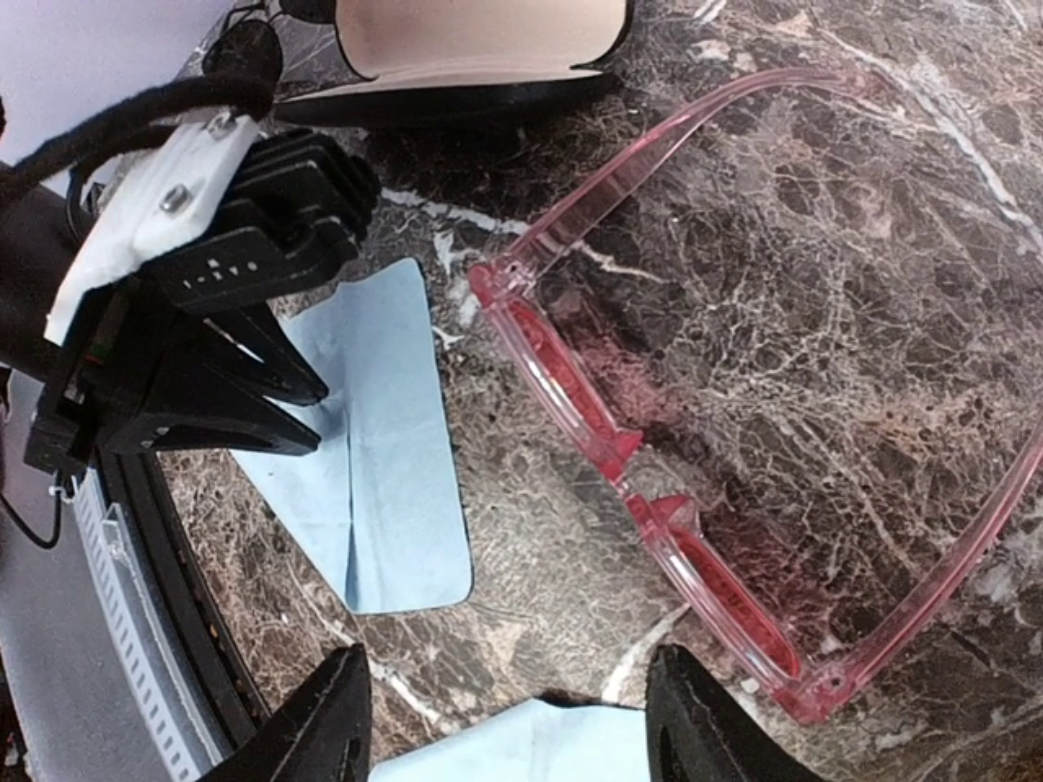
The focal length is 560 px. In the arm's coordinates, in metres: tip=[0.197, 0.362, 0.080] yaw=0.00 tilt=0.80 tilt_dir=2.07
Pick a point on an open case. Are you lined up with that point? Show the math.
Open case: pixel (475, 41)
Where the gripper would land, going straight down: (615, 617)
Offset right in the picture ≈ -0.042 m
Offset up in the picture ≈ 0.228 m
Picture right, in the arm's axes = (cos(yaw), sin(yaw)) = (cos(0.00), sin(0.00)) = (1.000, 0.000)
Picture up, in the arm's axes = (-sin(yaw), cos(yaw)) = (0.000, 1.000)
Move = offset right × picture right + offset up × picture up = -0.042 × (1.000, 0.000) + 0.228 × (0.000, 1.000) = (-0.042, 0.228) m
Goal = tip + move = (0.197, 0.362) + (-0.042, 0.228) = (0.155, 0.590) m
Distance to move = √((-0.042)² + 0.228²) = 0.232 m
Lined up (within 0.02 m)? 0.232 ≥ 0.02, so no
